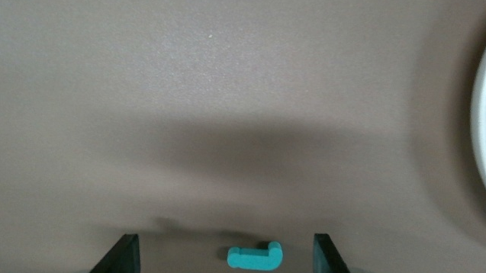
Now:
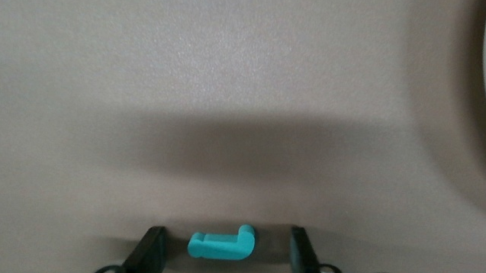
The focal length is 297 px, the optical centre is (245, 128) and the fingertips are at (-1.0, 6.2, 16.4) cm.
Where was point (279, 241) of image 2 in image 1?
[300, 246]
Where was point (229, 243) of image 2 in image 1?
[262, 256]
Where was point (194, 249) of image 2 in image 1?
[232, 261]
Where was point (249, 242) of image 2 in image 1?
[278, 255]
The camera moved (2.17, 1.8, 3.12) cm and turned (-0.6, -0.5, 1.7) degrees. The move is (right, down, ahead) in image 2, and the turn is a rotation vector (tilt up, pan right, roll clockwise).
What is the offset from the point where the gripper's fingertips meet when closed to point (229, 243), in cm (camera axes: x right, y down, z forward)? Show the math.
Same point in image 1: (262, 256)
Lens distortion: small
Without the rotation = (262, 256) rotated by (0.6, 0.5, -1.7) degrees = (268, 252)
Shift in x = 268 - 229 = 39 px
Pixels from centre = 268 - 245 = 23 px
Depth = (focal length * move right - pixels from centre * move ahead) / shift = (297 * 2.17 - 23 * 3.12) / 39 = (644.49 - 71.76) / 39 = 572.73 / 39 = 14.7 cm
Right of the camera = (x - centre x) * depth / focal length = (229 - 245) * 14.7 / 297 = -0.8 cm
Down from the camera = (y - centre y) * depth / focal length = (243 - 128) * 14.7 / 297 = 5.7 cm
Offset = (right, down, depth) - fingertips = (-0.8, 5.7, 14.7) - (-1.0, 6.2, 16.4) = (0.2, -0.5, -1.7) cm
Would closing now pinch that exact spot? yes
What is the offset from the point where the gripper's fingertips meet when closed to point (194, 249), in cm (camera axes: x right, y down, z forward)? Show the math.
Same point in image 1: (232, 261)
Lens distortion: small
Without the rotation = (232, 261) rotated by (0.6, 0.5, -1.7) degrees = (239, 258)
Shift in x = 239 - 194 = 45 px
Pixels from centre = 239 - 245 = -6 px
Depth = (focal length * move right - pixels from centre * move ahead) / shift = (297 * 2.17 - (-6) * 3.12) / 45 = (644.49 - (-18.72)) / 45 = 663.21 / 45 = 14.7 cm
Right of the camera = (x - centre x) * depth / focal length = (194 - 245) * 14.7 / 297 = -2.5 cm
Down from the camera = (y - centre y) * depth / focal length = (249 - 128) * 14.7 / 297 = 6.0 cm
Offset = (right, down, depth) - fingertips = (-2.5, 6.0, 14.7) - (-1.0, 6.2, 16.4) = (-1.5, -0.2, -1.7) cm
Would closing now pinch that exact spot? yes
